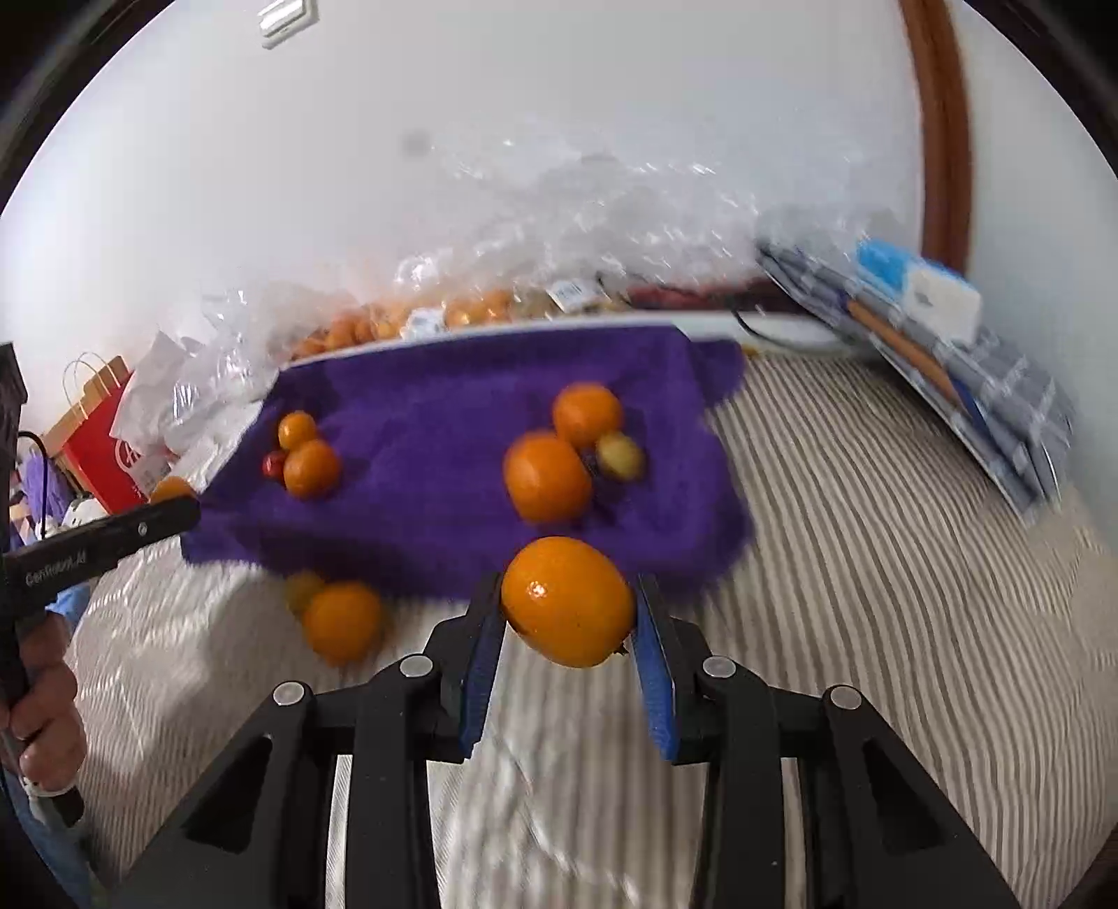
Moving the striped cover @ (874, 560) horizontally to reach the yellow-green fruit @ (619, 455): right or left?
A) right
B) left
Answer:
B)
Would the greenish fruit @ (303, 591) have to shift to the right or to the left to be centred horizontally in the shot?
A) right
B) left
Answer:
A)
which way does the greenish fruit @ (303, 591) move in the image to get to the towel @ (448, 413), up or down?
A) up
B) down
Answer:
A)
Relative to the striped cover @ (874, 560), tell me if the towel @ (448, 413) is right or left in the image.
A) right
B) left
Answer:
B)
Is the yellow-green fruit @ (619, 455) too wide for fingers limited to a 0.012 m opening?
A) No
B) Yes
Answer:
B)
